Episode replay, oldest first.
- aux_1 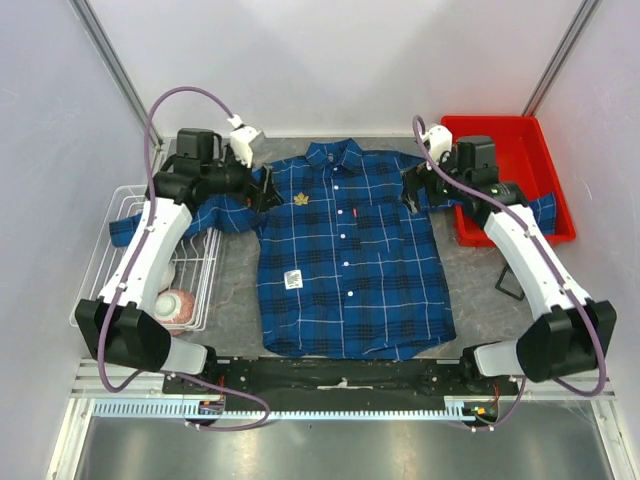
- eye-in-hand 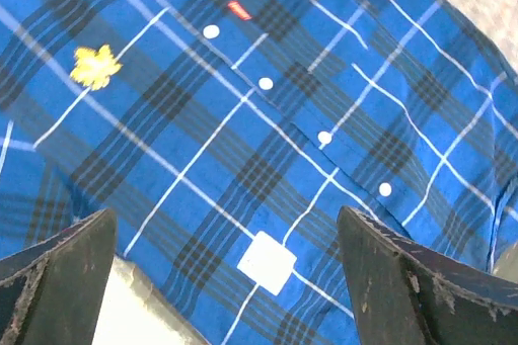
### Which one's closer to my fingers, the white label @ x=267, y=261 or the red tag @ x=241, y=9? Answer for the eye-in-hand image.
white label

